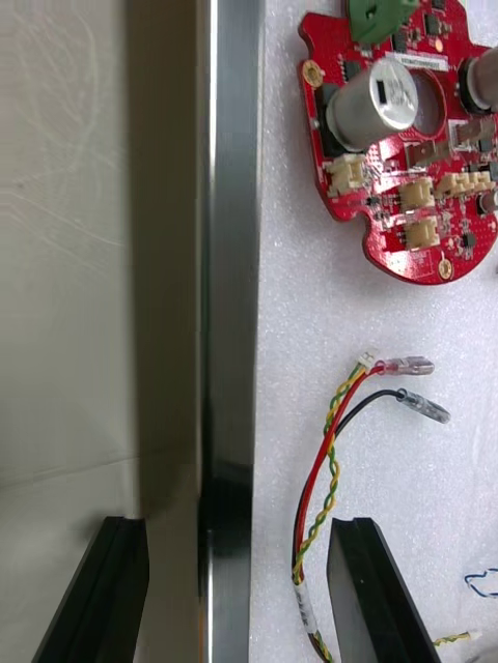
[request] Work out how far the circuit board at (399, 155) is from the spot at pixel (49, 53).
[reply] From the circuit board at (399, 155) to the spot at pixel (49, 53) it is 3.6 inches.
[request] Work out how far the spot at pixel (475, 583) is from the metal tray at (229, 206).
[reply] From the spot at pixel (475, 583) to the metal tray at (229, 206) it is 9.2 inches.
[request] Work out how far the spot at pixel (170, 527) is from the spot at pixel (392, 78).
[reply] From the spot at pixel (170, 527) to the spot at pixel (392, 78) it is 5.1 inches.
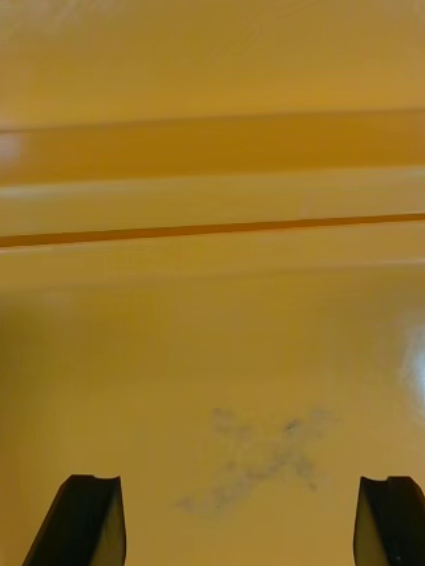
[request] Work out how far the rims at (254, 210) is from the spot at pixel (352, 93).
[reply] From the rims at (254, 210) to the spot at pixel (352, 93) it is 3.1 inches.
[request] Work out how far the spot at pixel (304, 20) is from the spot at pixel (299, 294).
[reply] From the spot at pixel (304, 20) to the spot at pixel (299, 294) it is 4.4 inches.
[request] Work out how far the spot at pixel (239, 269) is from the spot at pixel (4, 266).
[reply] From the spot at pixel (239, 269) to the spot at pixel (4, 266) it is 2.7 inches.
